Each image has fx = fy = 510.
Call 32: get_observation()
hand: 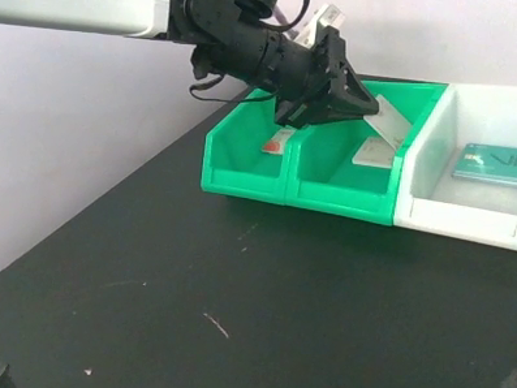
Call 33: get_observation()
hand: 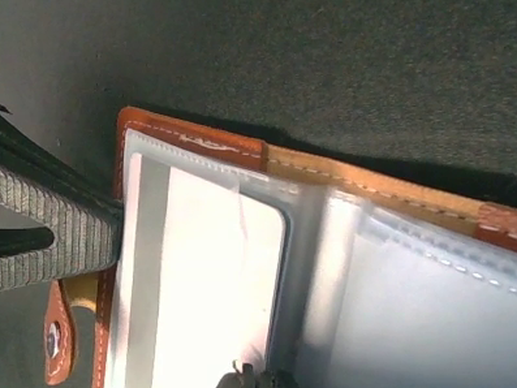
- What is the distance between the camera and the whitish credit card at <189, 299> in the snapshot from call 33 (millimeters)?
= 117
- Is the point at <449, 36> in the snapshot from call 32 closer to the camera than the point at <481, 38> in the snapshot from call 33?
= no
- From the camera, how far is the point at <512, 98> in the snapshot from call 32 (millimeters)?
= 532
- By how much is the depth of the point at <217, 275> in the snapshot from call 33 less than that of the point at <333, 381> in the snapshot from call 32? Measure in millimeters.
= 290
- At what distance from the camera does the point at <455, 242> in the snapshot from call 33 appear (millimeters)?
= 76
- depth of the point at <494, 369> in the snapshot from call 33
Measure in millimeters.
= 74
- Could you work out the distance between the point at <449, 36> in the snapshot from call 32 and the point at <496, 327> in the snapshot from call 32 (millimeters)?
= 428
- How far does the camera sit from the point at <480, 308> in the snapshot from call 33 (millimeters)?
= 75
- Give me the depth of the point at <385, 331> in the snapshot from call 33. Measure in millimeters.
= 86
